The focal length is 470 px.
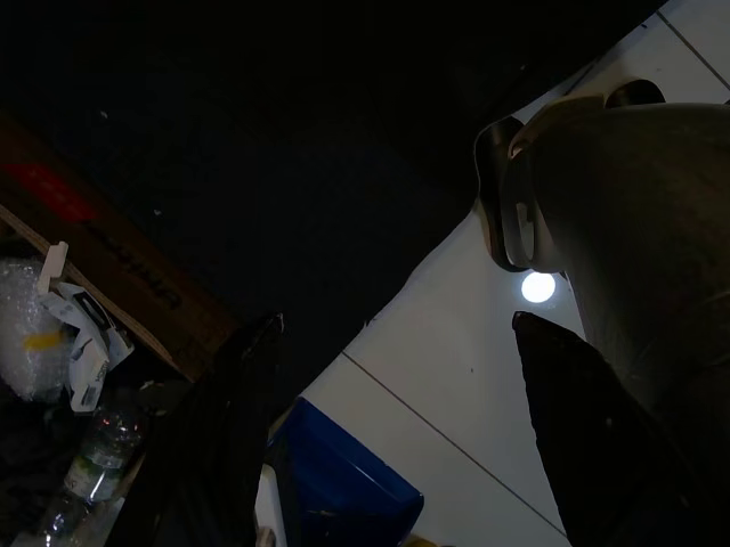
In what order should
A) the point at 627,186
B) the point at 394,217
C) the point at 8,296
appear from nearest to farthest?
the point at 627,186
the point at 8,296
the point at 394,217

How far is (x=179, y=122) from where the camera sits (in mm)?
411

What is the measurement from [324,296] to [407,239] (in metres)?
0.104

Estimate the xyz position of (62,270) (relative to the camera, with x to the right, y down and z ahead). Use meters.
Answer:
(-0.223, -0.001, 0.336)

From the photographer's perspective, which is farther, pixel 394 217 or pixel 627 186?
pixel 394 217

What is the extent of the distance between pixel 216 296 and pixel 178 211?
0.087 metres

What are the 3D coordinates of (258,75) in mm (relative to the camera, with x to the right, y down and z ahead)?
(-95, -169, 398)

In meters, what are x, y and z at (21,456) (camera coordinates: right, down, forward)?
(-0.297, 0.157, 0.395)

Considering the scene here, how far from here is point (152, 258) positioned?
0.422 m

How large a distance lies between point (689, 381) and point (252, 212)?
0.392 metres

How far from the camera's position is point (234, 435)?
7.6 cm

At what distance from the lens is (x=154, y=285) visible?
404 mm

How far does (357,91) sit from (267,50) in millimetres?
83

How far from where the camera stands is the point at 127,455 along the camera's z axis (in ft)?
1.302

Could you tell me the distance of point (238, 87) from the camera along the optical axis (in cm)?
40.1

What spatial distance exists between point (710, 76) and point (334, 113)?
38.8 centimetres

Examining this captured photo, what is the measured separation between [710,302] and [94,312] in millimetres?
391

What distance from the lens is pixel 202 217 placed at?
0.430 m

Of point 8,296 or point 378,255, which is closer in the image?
point 8,296

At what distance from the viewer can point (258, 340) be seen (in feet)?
0.299

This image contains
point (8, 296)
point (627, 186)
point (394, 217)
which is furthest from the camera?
point (394, 217)

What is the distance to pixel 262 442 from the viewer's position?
90mm

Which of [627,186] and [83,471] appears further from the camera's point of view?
[83,471]
